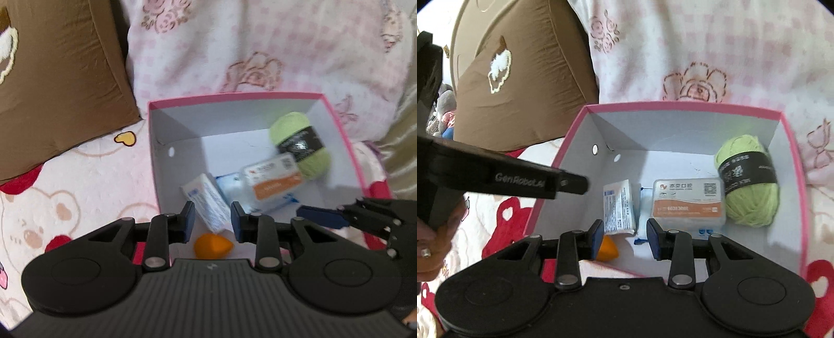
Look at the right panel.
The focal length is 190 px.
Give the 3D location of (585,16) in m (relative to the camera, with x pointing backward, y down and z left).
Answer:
(-0.244, -0.288, 0.070)

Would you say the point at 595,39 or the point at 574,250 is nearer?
the point at 574,250

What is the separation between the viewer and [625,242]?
0.26 m

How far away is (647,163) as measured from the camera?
322mm

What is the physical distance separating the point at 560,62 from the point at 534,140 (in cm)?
19.9

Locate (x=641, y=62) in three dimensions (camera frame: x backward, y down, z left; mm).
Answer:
(-248, -176, -25)

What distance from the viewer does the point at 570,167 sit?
260mm

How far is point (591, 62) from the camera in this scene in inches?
12.99

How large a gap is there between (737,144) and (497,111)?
507 mm

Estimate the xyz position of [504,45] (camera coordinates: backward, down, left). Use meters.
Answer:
(-0.284, -0.297, 0.264)

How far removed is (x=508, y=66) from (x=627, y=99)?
0.898 ft

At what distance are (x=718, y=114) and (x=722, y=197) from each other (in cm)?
10.6

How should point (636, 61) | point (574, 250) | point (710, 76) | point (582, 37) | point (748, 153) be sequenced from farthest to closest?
point (582, 37)
point (636, 61)
point (710, 76)
point (748, 153)
point (574, 250)

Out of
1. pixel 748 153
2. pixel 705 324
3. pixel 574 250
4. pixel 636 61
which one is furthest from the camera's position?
pixel 636 61

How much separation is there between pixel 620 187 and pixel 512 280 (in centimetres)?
24.1

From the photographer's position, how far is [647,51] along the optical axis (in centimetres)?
23.1

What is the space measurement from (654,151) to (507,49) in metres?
0.38

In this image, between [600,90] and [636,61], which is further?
[600,90]

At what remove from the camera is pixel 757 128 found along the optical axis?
8.19 inches

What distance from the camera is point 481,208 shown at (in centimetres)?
39.3

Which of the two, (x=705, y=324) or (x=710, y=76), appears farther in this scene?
(x=710, y=76)

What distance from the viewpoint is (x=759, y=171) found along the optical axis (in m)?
0.18

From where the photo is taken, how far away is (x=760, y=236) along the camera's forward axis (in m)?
0.21
